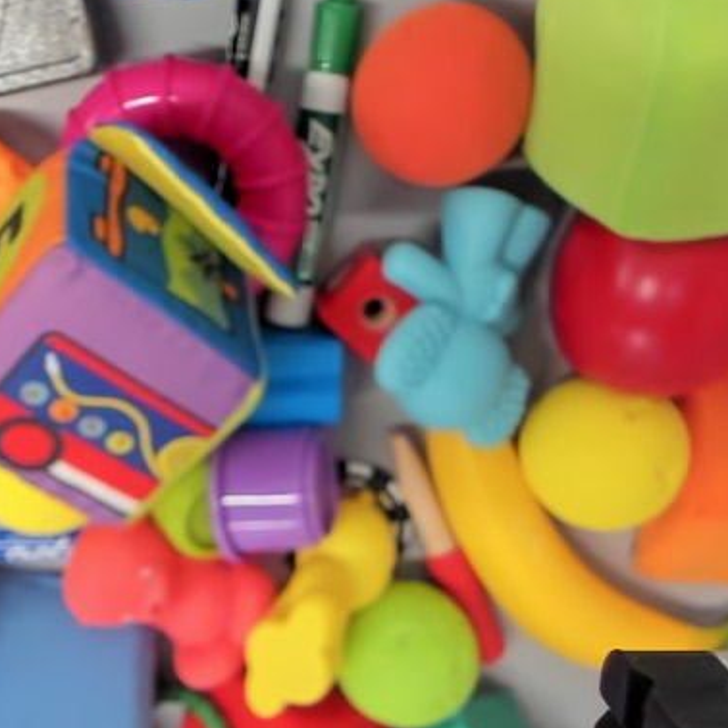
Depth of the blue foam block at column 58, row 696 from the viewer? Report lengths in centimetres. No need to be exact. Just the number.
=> 41
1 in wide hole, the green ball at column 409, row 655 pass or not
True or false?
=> False
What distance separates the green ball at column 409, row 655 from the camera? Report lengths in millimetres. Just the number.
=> 394
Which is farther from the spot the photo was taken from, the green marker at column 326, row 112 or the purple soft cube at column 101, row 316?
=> green marker
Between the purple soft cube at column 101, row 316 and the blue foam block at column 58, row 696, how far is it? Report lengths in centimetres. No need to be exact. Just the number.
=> 20
